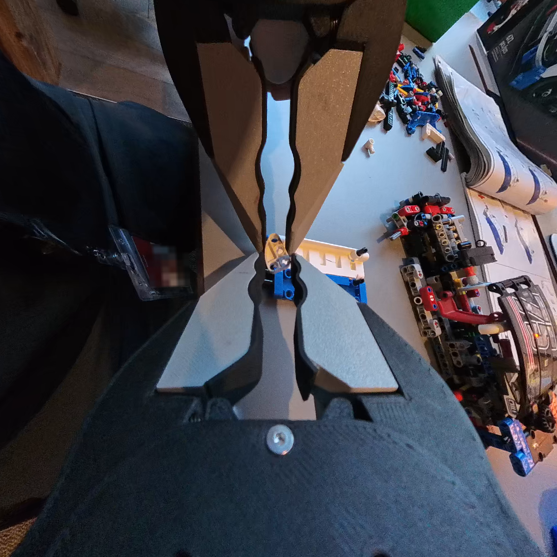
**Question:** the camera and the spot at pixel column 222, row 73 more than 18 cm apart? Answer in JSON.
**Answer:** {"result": false}

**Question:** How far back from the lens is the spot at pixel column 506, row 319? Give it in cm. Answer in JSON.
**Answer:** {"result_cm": 17.8}

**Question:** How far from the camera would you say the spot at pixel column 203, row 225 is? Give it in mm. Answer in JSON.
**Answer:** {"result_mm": 167}

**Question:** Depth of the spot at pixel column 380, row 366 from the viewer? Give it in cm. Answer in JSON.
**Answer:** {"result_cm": 7.0}

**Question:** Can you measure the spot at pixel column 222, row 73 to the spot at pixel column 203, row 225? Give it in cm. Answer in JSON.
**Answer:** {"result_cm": 9.1}

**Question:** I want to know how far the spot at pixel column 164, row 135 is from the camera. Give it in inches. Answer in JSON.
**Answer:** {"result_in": 11.4}

